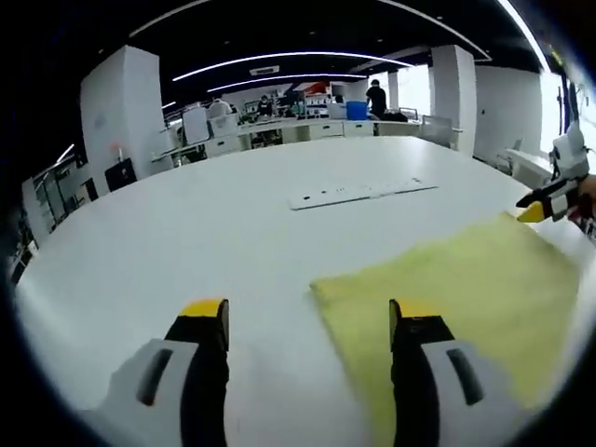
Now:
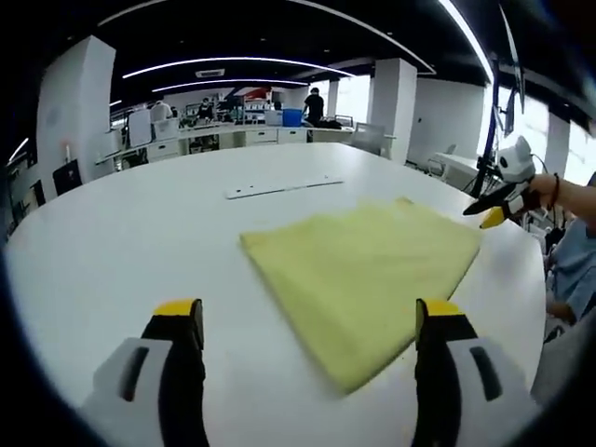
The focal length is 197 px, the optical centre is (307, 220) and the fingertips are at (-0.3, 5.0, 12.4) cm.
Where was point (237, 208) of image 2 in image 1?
[305, 221]
